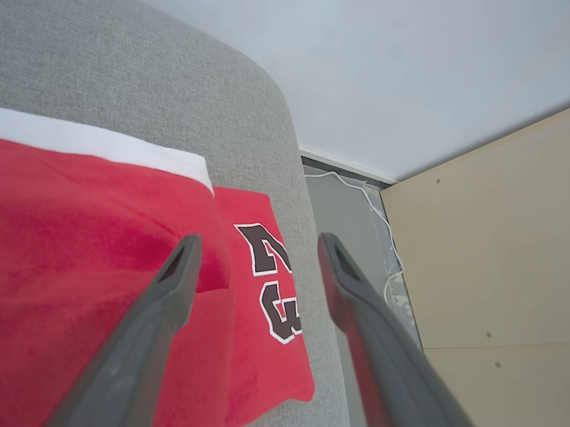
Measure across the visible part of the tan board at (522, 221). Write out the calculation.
Real span ≈ 49.0 cm
Opposite edges: (517, 132), (530, 344)
Apparent span = √((530 - 517)² + (344 - 132)²) = 212 px
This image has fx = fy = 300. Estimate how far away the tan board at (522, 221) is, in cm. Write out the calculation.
Distance from the camera = focal length × real span / apparent span = 300 × 49.0 / 212 = 69.3 cm
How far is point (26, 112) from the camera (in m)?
0.168
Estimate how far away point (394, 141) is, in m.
0.794
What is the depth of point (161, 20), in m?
0.287
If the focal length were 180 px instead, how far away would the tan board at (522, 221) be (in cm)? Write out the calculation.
Distance from the camera = focal length × real span / apparent span = 180 × 49.0 / 212 = 41.6 cm
